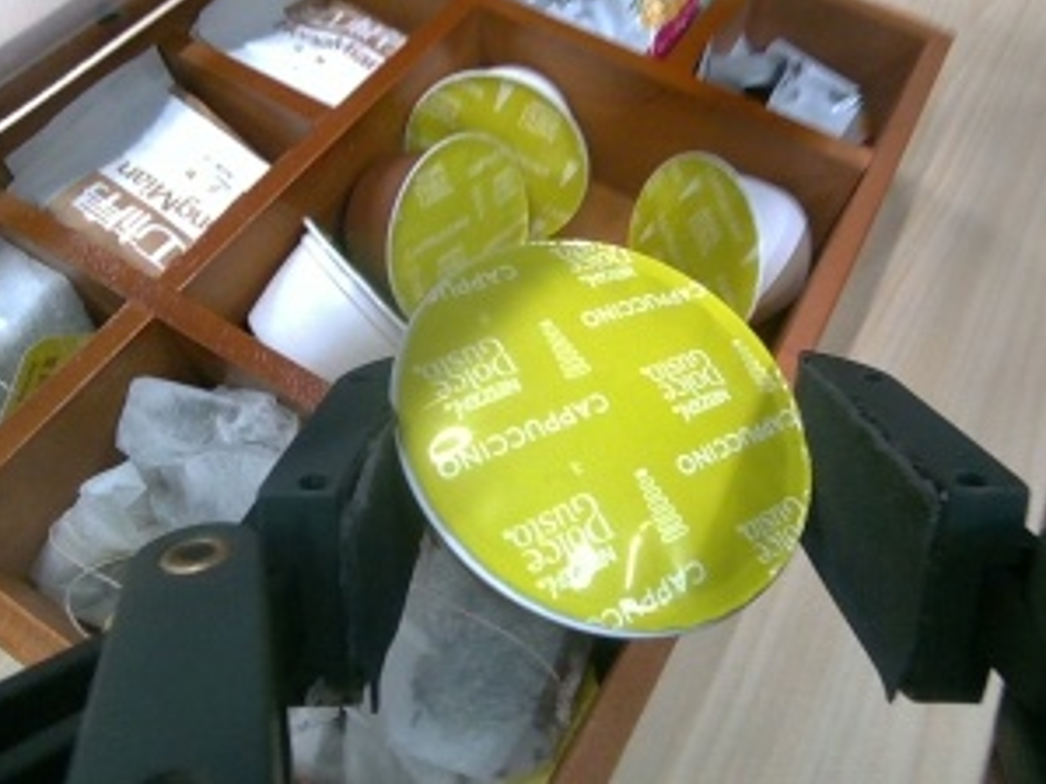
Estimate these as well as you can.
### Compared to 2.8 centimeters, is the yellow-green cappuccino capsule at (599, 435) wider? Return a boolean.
true

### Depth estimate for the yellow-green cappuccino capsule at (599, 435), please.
That's 8.7 centimeters.

